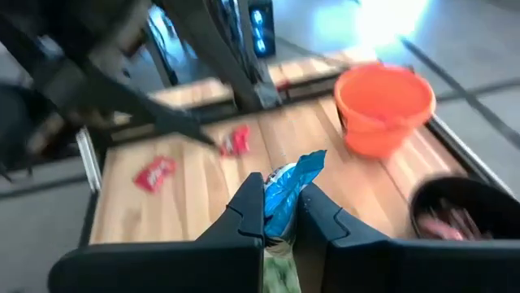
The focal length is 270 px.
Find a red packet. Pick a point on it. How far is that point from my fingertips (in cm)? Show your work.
Where the fingertips would meet: at (284, 189), depth ≈ 10.9 cm
Red packet: at (149, 180), depth ≈ 55.9 cm
Forward = object depth − fingertip depth = 55.9 − 10.9 = 45.0 cm
Right of the fingertips ≈ -24.3 cm
Down from the fingertips ≈ 5.7 cm
Total distance = √(forward² + right² + down²) = √(45.0² + (-24.3)² + 5.7²) = 51.5 cm
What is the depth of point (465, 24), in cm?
237.4
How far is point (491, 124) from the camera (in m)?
1.59
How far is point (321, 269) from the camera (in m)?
0.06
